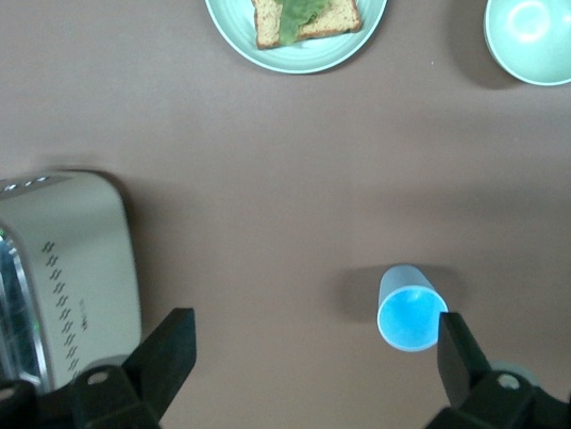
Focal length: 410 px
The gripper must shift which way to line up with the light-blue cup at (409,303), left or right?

right

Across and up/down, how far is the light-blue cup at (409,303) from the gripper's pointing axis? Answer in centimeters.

right 9.3, then down 12.6

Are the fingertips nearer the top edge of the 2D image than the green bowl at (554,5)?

no

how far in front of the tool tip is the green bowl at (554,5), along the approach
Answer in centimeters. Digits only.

30.0

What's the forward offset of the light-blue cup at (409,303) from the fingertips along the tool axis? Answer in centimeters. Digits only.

34.1

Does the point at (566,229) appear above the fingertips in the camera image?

yes

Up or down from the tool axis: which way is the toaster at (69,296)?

down

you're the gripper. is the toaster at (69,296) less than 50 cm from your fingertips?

yes

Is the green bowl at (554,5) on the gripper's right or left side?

right

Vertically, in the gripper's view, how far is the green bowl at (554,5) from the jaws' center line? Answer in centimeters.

up 22.3

